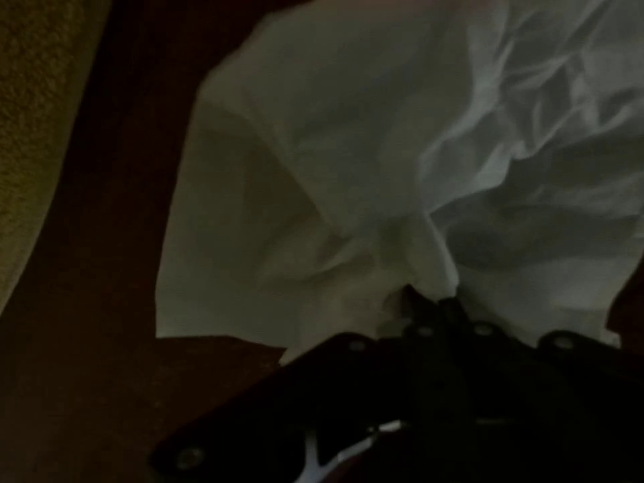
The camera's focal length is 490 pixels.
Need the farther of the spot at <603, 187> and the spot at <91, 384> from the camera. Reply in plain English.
It's the spot at <91, 384>.
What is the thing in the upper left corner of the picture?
It is a yellowish-brown piece of material with a textured surface, possibly a towel or mat.
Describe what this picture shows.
In a dim view, a dark gripper is at a crumpled, whitish, thin sheet lying on a dark reddish-brown surface, with a yellowish textured item off to the left.
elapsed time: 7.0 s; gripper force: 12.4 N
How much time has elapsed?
The elapsed time is 7.0 s.
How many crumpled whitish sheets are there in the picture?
Just one.
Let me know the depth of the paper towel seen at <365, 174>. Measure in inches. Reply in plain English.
I'd say 5.7 inches.
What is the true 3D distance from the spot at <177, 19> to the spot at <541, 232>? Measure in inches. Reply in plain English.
About 4.7 inches apart.
